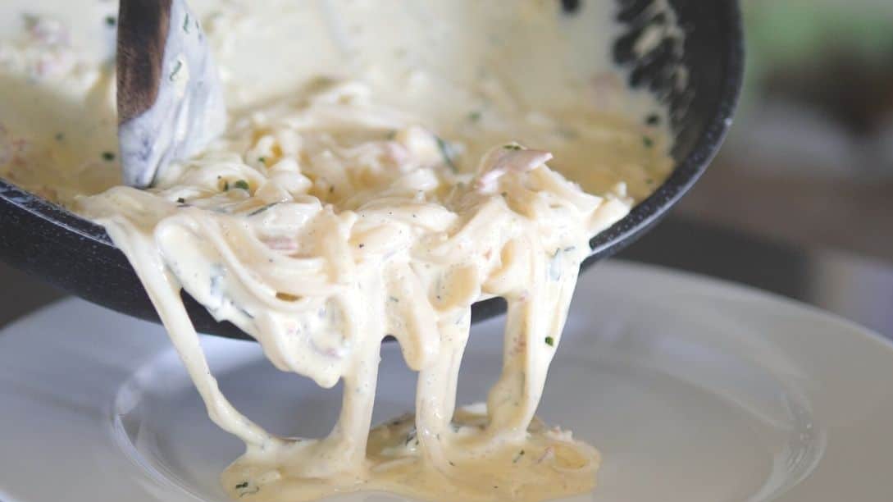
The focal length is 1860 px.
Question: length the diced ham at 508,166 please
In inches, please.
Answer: ~0.8 inches.

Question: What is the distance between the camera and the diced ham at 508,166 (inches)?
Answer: ~19.7 inches.

